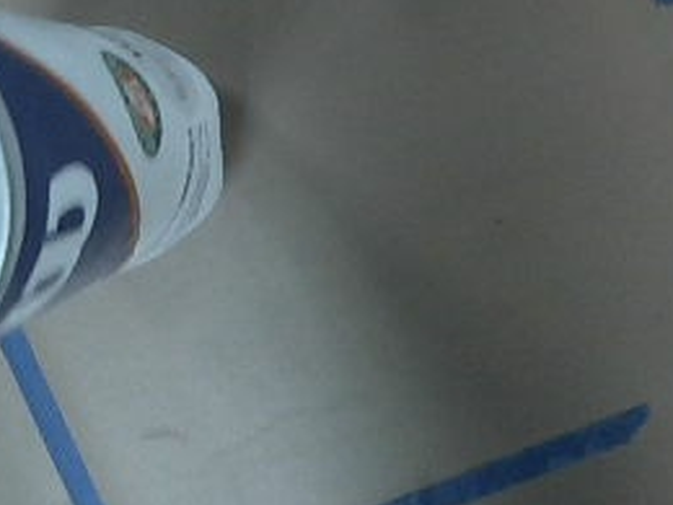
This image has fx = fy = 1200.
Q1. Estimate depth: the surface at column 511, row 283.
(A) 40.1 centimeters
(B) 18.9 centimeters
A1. (A)

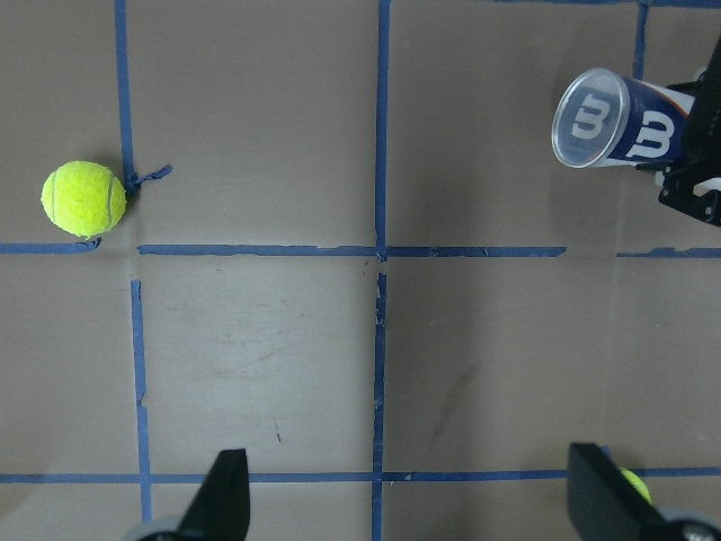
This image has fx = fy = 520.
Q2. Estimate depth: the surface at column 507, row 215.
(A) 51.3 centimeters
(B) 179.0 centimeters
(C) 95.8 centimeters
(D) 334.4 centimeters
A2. (A)

